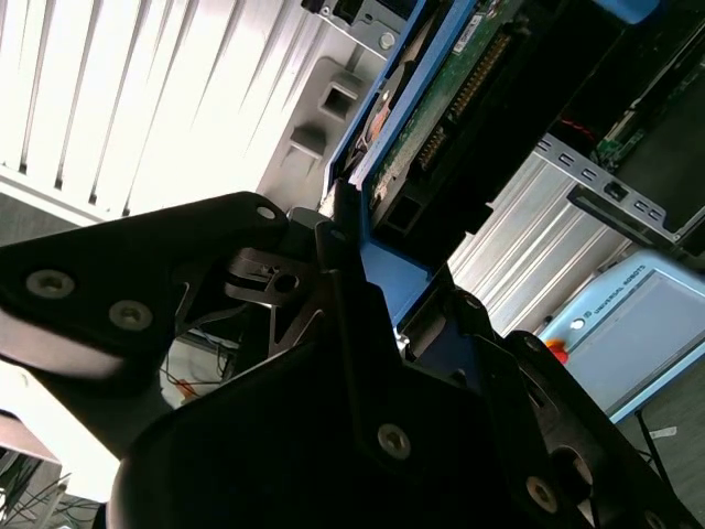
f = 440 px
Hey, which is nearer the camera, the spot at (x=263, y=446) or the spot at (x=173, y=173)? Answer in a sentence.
Of the two, the spot at (x=263, y=446) and the spot at (x=173, y=173), the one nearest the camera is the spot at (x=263, y=446).
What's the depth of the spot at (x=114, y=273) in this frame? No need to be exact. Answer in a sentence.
In camera coordinates, the spot at (x=114, y=273) has a depth of 0.08 meters.
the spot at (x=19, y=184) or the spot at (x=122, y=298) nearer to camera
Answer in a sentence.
In the comparison between the spot at (x=19, y=184) and the spot at (x=122, y=298), the closer to the camera is the spot at (x=122, y=298).
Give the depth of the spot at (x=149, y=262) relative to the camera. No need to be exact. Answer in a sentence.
The spot at (x=149, y=262) sits 0.08 meters from the camera.
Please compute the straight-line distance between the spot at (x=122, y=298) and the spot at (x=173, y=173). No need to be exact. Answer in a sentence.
The Euclidean distance from the spot at (x=122, y=298) to the spot at (x=173, y=173) measures 0.47 meters.
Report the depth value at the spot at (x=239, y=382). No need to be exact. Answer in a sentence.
The camera sees the spot at (x=239, y=382) at a depth of 0.07 meters.
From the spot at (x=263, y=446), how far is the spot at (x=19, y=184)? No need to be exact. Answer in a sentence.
The estimated distance from the spot at (x=19, y=184) to the spot at (x=263, y=446) is 0.59 meters.
